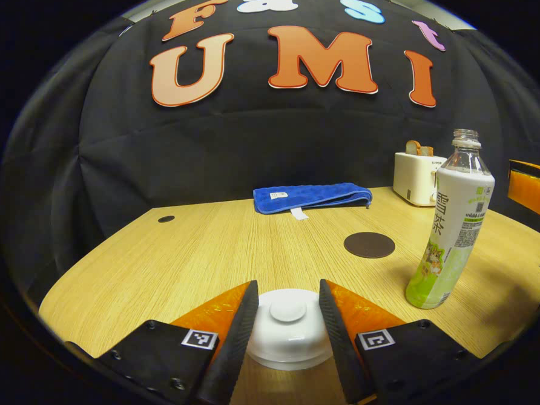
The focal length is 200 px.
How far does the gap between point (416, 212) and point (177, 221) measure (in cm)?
68.4

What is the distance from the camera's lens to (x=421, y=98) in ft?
1.44

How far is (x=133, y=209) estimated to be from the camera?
0.63 meters

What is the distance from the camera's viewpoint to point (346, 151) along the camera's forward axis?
58.5 centimetres

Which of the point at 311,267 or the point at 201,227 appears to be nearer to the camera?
the point at 311,267

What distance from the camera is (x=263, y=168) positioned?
2.035ft

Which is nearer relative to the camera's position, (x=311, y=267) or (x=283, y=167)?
(x=311, y=267)

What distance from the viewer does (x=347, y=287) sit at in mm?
222

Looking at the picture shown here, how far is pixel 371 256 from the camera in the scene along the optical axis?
0.28 m

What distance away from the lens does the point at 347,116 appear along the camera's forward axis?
1.726 feet

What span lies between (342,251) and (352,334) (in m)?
0.27

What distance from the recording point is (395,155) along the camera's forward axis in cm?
55.6

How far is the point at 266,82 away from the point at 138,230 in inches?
24.82

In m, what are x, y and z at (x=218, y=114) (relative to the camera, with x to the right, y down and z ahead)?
(-0.166, -0.311, 0.532)

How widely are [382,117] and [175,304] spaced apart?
0.75 metres

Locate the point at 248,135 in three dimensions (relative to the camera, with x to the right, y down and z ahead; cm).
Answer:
(-7.0, -23.7, 56.9)

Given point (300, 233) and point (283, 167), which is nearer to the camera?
point (300, 233)
